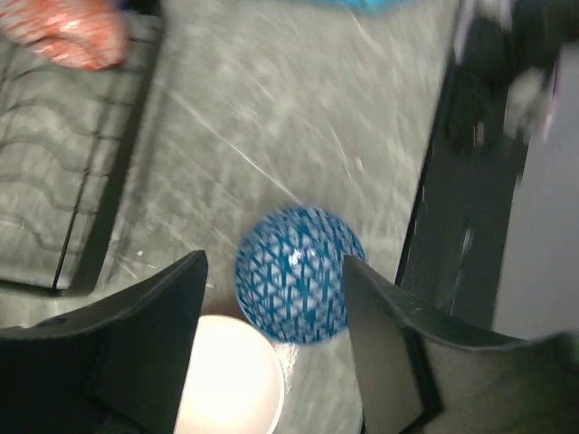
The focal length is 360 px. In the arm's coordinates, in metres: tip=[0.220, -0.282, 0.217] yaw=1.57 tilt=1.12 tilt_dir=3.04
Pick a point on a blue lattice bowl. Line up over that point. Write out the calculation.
Blue lattice bowl: pixel (290, 257)
Spot straight below the gripper: (246, 279)
Offset right in the picture ≈ 0.030 m
Offset up in the picture ≈ 0.015 m
Picture right, in the arm's axes = (cos(yaw), sin(yaw)) = (cos(1.57), sin(1.57)) = (0.001, 1.000)
Picture up, in the arm's axes = (-sin(yaw), cos(yaw)) = (-1.000, 0.001)
Move = offset right × picture right + offset up × picture up = 0.030 × (0.001, 1.000) + 0.015 × (-1.000, 0.001) = (-0.015, 0.030) m
New position = tip + move = (0.220, -0.282) + (-0.015, 0.030) = (0.205, -0.252) m
Distance to move = √((-0.015)² + 0.030²) = 0.034 m
Lined up before the move (within 0.02 m)? 0.034 ≥ 0.02, so no
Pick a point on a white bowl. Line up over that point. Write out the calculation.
White bowl: pixel (233, 392)
Spot straight below the gripper: (246, 279)
Offset right in the picture ≈ -0.003 m
Offset up in the picture ≈ -0.097 m
Picture right, in the arm's axes = (cos(yaw), sin(yaw)) = (cos(1.57), sin(1.57)) = (0.001, 1.000)
Picture up, in the arm's axes = (-sin(yaw), cos(yaw)) = (-1.000, 0.001)
Move = offset right × picture right + offset up × picture up = -0.003 × (0.001, 1.000) + (-0.097) × (-1.000, 0.001) = (0.097, -0.003) m
New position = tip + move = (0.220, -0.282) + (0.097, -0.003) = (0.317, -0.285) m
Distance to move = √(0.097² + (-0.003)²) = 0.097 m
Lined up before the move (within 0.02 m)? 0.097 ≥ 0.02, so no
